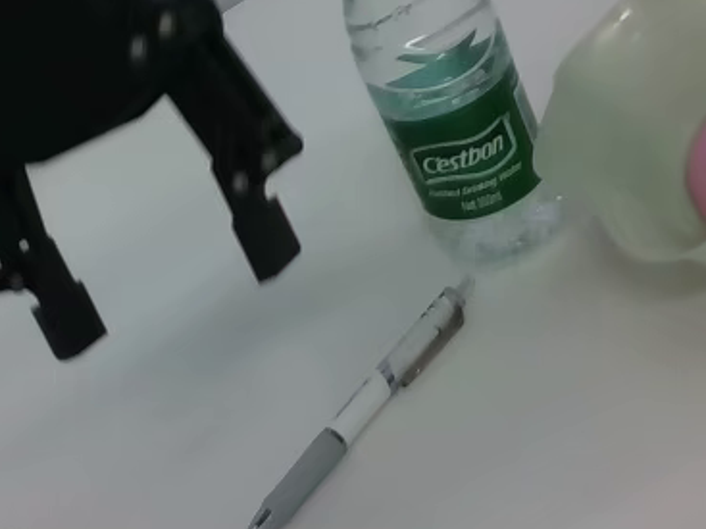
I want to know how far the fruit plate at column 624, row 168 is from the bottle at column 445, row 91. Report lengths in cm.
8 cm.

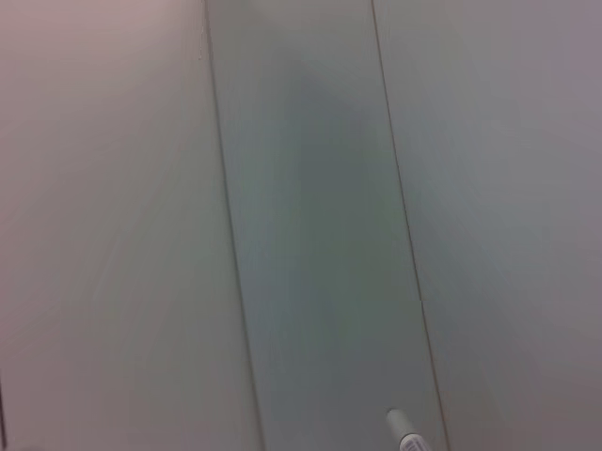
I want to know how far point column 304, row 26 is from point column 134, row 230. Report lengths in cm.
40 cm.

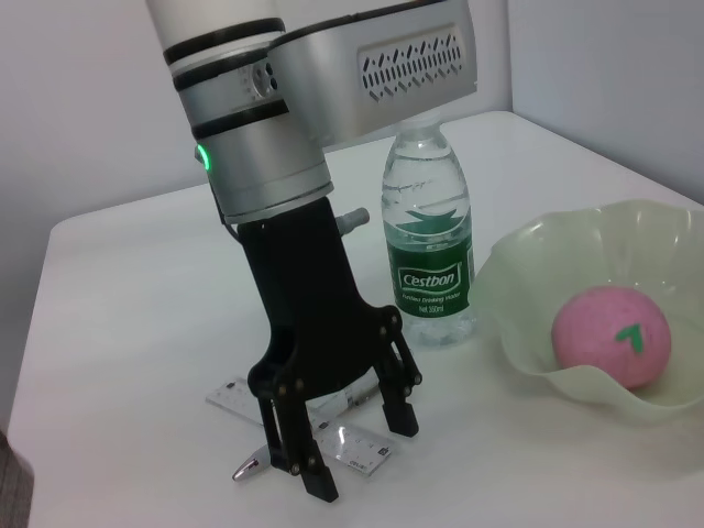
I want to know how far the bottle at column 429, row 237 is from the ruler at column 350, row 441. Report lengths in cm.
14 cm.

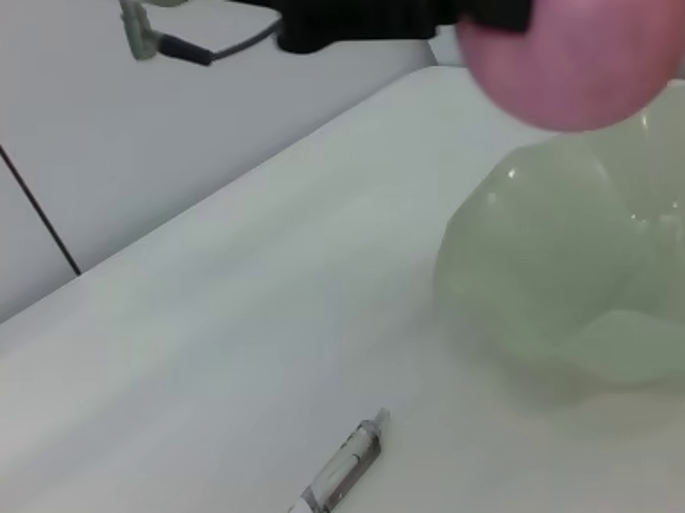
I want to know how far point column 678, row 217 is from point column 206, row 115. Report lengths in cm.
47 cm.

